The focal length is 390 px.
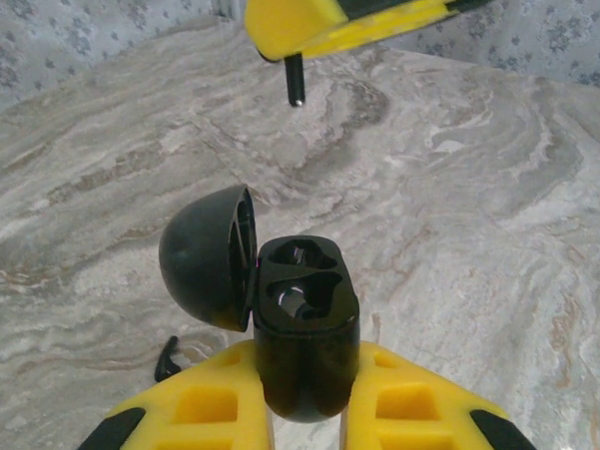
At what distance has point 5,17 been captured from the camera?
0.468 metres

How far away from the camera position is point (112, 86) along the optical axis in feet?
1.688

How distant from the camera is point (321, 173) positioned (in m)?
0.381

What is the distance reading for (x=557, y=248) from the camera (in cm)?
31.1

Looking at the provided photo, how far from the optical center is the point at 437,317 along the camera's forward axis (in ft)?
0.881

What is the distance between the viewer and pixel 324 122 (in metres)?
0.448

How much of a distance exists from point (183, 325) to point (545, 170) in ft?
1.194

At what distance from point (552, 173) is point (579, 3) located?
0.313 metres

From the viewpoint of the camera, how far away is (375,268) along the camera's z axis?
0.979ft

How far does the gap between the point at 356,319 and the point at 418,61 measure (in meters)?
0.580

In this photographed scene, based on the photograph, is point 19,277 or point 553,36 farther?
point 553,36

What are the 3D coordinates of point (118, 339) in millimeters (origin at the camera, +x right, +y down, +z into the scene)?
(-120, 76, 258)

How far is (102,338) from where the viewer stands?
0.849ft

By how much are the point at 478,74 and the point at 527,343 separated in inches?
16.23

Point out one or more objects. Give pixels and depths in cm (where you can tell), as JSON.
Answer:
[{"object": "case lid", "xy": [204, 257], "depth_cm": 6.7}, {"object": "black charging case", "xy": [305, 317]}]

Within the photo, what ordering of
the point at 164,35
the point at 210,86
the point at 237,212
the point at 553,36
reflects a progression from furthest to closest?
the point at 164,35 → the point at 553,36 → the point at 210,86 → the point at 237,212

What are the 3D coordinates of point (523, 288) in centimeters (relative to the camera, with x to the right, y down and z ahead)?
(16.4, 4.7, 28.5)

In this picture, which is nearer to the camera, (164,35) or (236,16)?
(164,35)
